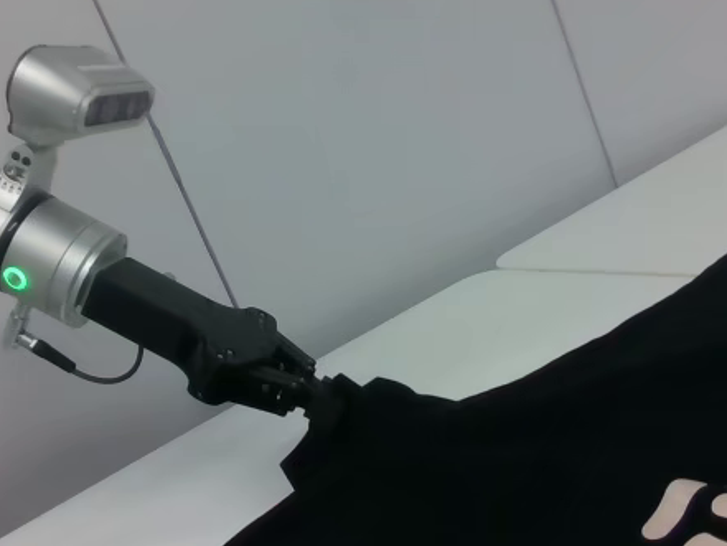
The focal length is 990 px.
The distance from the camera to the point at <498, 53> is 94.2 cm.
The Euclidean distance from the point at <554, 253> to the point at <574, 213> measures 10.0 cm.
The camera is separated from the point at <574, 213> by 91.1 cm.
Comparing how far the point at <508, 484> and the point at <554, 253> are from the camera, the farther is the point at <554, 253>.
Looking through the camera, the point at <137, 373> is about 84.1 cm away.
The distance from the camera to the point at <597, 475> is 43.4 cm.
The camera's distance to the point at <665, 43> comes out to 100.9 cm.
